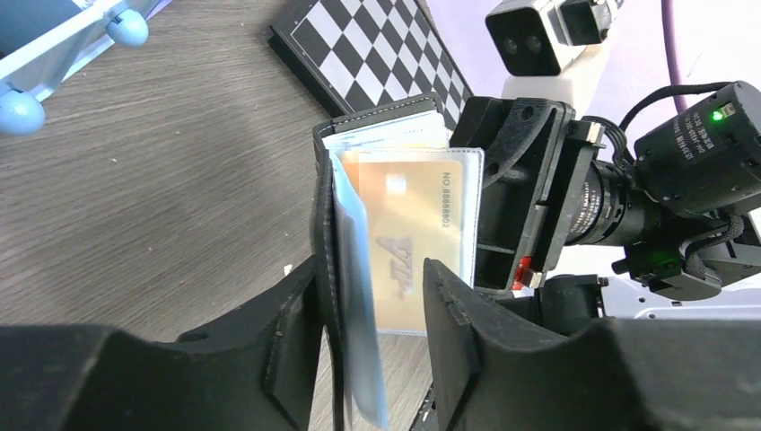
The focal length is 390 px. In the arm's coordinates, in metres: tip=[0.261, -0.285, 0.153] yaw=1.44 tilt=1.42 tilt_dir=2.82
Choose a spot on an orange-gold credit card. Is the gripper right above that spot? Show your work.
Orange-gold credit card: at (407, 189)
Going straight down, the gripper lands at: (196, 314)
Error right in the image ~ 0.003 m
Error up in the image ~ 0.029 m
Image right, in the arm's axes = (cos(yaw), sin(yaw)) = (cos(1.44), sin(1.44)) = (0.130, 0.991)
Image up, in the arm's axes = (-sin(yaw), cos(yaw)) = (-0.991, 0.130)
Move = error right * image right + error up * image up = 0.003 * (0.130, 0.991) + 0.029 * (-0.991, 0.130) = (-0.028, 0.007) m
Goal = tip + move = (0.261, -0.285) + (-0.028, 0.007) = (0.233, -0.278) m
Length of the move = sqrt((-0.028)**2 + 0.007**2) = 0.029 m
Lined up (within 0.02 m)? 0.029 >= 0.02, so no
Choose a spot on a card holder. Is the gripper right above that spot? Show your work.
Card holder: at (426, 102)
Going straight down, the gripper lands at: (196, 314)
Error right in the image ~ 0.002 m
Error up in the image ~ 0.066 m
Image right, in the arm's axes = (cos(yaw), sin(yaw)) = (cos(1.44), sin(1.44)) = (0.130, 0.991)
Image up, in the arm's axes = (-sin(yaw), cos(yaw)) = (-0.991, 0.130)
Move = error right * image right + error up * image up = 0.002 * (0.130, 0.991) + 0.066 * (-0.991, 0.130) = (-0.065, 0.011) m
Goal = tip + move = (0.261, -0.285) + (-0.065, 0.011) = (0.196, -0.274) m
Length of the move = sqrt((-0.065)**2 + 0.011**2) = 0.066 m
Lined up (within 0.02 m)? 0.066 >= 0.02, so no
